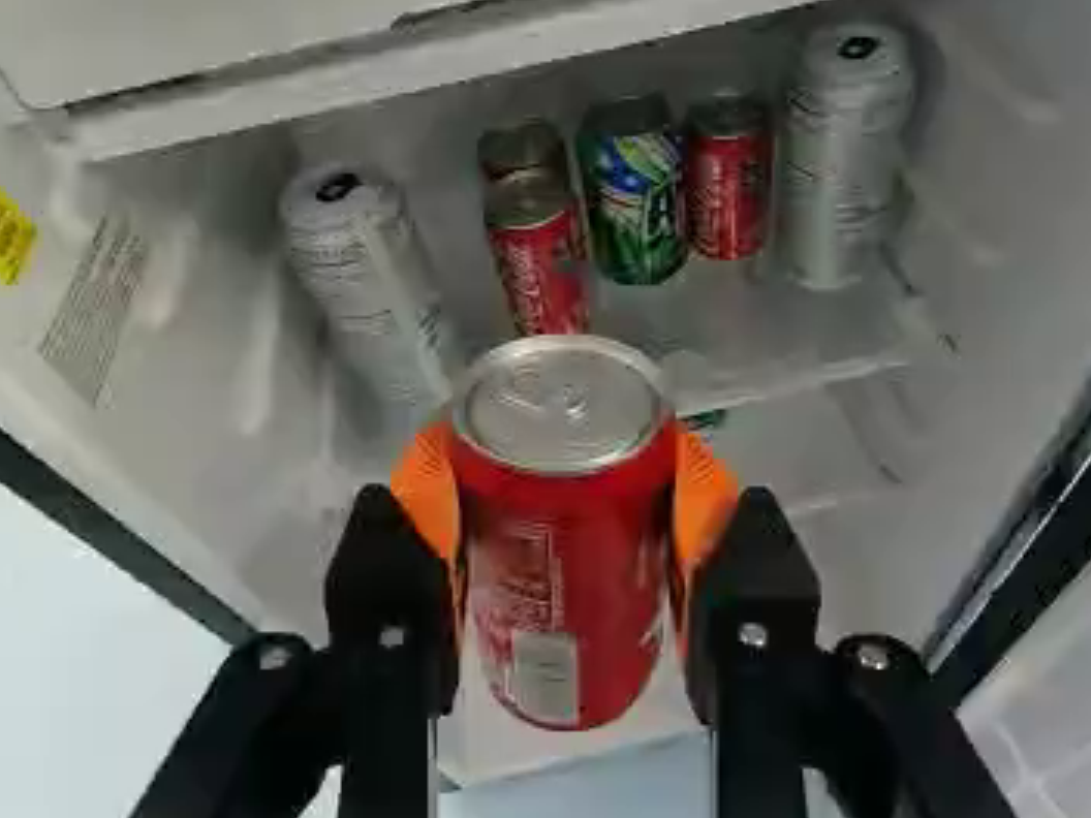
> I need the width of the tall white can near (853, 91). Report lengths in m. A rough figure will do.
approx. 0.07 meters
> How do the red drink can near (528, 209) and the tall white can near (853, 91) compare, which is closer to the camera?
the tall white can
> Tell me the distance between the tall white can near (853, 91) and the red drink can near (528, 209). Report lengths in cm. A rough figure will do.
approx. 19 centimeters
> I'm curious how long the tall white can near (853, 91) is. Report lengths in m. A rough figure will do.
approx. 0.15 meters
